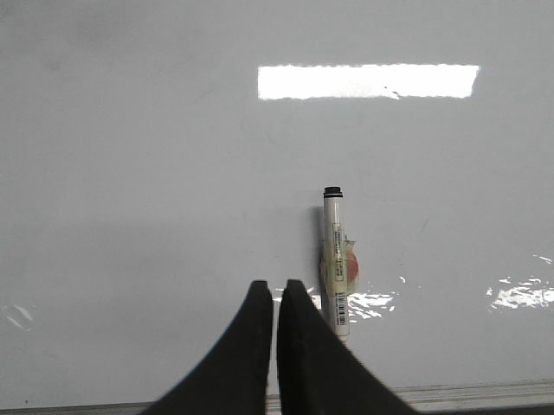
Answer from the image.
The distance of the surface at 425,74 from the surface at 34,357 is about 39.3 cm.
Relative to the camera, the surface at 425,74 sits at a depth of 38.6 cm.
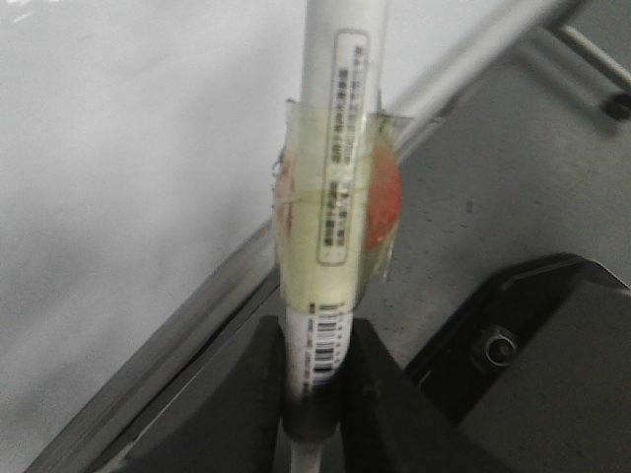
The distance of the surface at 436,91 from the surface at 558,231 is about 95.9 cm.
Relative to the camera, the surface at 280,84 sits at a depth of 17.7 cm.
